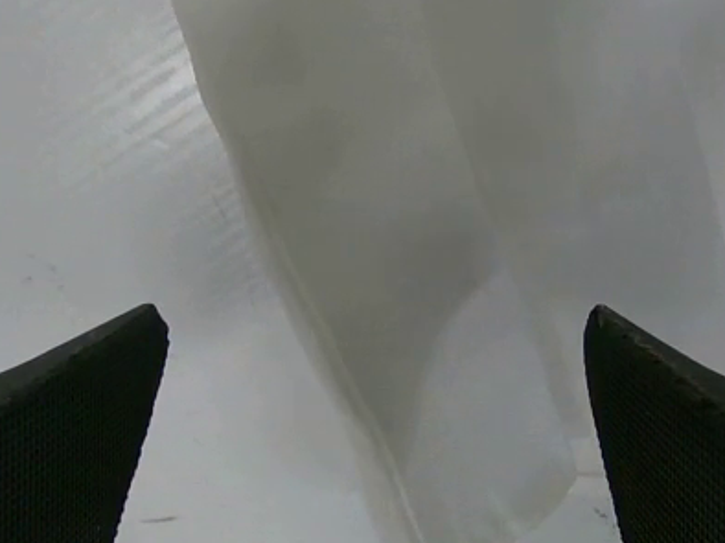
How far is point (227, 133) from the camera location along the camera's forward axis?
18.4 centimetres

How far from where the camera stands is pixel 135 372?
0.135m

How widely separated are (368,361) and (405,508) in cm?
5.9

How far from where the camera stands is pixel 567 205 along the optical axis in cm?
18.5

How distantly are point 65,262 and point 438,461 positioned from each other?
12.5 centimetres

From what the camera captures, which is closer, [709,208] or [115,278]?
[709,208]

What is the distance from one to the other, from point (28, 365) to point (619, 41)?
140mm

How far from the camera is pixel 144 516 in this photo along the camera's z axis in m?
0.250

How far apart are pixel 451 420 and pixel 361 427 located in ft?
0.091

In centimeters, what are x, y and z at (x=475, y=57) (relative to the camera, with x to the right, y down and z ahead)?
(2.7, -5.1, 16.9)

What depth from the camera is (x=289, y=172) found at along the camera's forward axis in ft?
0.615

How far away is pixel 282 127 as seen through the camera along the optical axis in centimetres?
18.2

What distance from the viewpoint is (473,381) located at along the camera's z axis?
213 mm

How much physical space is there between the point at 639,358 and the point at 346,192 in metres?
0.096

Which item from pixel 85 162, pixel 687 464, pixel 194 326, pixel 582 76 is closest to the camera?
pixel 687 464

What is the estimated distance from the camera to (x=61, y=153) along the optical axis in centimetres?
19.0

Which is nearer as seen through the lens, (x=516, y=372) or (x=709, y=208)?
(x=709, y=208)

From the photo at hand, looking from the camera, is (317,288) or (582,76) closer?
(582,76)

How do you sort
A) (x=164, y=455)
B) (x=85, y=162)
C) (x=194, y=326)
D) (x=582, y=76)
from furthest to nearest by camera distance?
(x=164, y=455), (x=194, y=326), (x=85, y=162), (x=582, y=76)

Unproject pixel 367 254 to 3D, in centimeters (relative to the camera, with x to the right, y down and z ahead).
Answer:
(0.1, -0.5, 19.7)

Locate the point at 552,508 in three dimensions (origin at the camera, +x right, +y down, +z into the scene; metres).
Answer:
(0.062, 0.077, 0.234)

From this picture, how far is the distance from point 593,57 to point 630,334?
77 millimetres

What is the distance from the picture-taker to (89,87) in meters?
0.181
